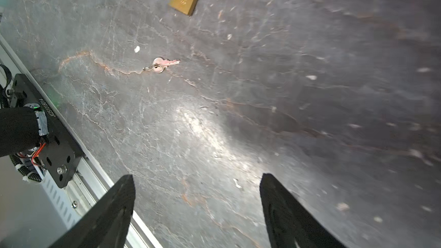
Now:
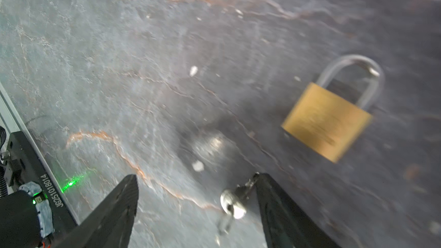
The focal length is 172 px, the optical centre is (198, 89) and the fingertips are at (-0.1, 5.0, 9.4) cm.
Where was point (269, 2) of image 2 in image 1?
out of view
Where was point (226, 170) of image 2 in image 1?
[150, 45]
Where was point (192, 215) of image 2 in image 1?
[135, 81]
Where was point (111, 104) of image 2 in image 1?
[88, 29]
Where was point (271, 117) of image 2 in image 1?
[168, 7]
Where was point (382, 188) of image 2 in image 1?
[211, 26]
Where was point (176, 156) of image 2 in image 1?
[126, 48]
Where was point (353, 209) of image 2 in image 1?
[202, 41]
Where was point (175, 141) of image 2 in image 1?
[125, 39]
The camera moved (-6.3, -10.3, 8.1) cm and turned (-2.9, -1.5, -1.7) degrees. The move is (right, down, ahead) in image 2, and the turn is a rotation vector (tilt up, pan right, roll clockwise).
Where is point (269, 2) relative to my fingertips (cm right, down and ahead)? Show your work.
In image 1: out of view, so can't triangulate
Depth by eye ≈ 9.1 cm
Right of the camera ≈ 3.8 cm
Down from the camera ≈ -4.3 cm
Offset = (right, down, depth) - fingertips = (3.8, -4.3, 9.1) - (-0.1, 5.0, 9.4) = (3.9, -9.3, -0.3) cm
Between the fingers? no
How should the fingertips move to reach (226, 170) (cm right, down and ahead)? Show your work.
In image 1: (150, 45)
Lens distortion: small
Corrected for the turn = (150, 45) rotated by (2.9, 1.5, 1.7) degrees = (156, 35)
Disparity in y = 35 - 170 = -135 px
Pixels from centre = 35 - 89 = -54 px
Depth = (focal length × move down - pixels from centre × move ahead) / disparity = (172 × (-10.3) - (-54) × 8.1) / (-135) = (-1771.6 - (-437.4)) / (-135) = -1334.2 / (-135) = 9.9 cm
Right of the camera ≈ 1.6 cm
Down from the camera ≈ 4.4 cm
Offset = (right, down, depth) - fingertips = (1.6, 4.4, 9.9) - (-0.1, 5.0, 9.4) = (1.7, -0.6, 0.5) cm
Between the fingers? maybe
